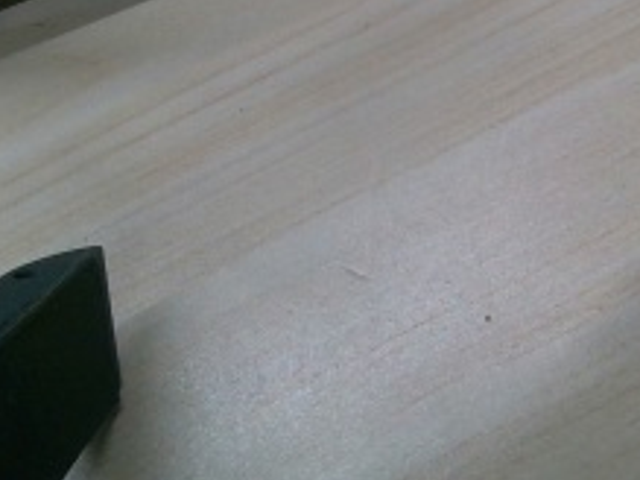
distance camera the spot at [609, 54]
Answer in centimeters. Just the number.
15.6
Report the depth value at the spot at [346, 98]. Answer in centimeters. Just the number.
15.6
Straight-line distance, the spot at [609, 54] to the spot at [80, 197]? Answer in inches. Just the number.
5.3
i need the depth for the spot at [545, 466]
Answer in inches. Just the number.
4.7
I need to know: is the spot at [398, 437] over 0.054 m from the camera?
Yes
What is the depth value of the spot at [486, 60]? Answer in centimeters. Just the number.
15.8
